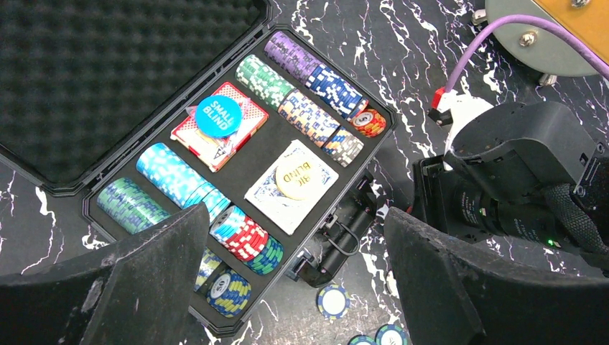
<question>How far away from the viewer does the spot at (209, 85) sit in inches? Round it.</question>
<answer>14</answer>
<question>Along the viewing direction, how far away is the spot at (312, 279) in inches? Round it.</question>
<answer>14</answer>
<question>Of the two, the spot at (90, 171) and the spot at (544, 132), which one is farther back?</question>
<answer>spot at (90, 171)</answer>
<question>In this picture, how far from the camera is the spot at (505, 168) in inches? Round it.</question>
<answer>8</answer>
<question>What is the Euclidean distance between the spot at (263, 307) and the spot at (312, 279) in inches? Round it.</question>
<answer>3</answer>
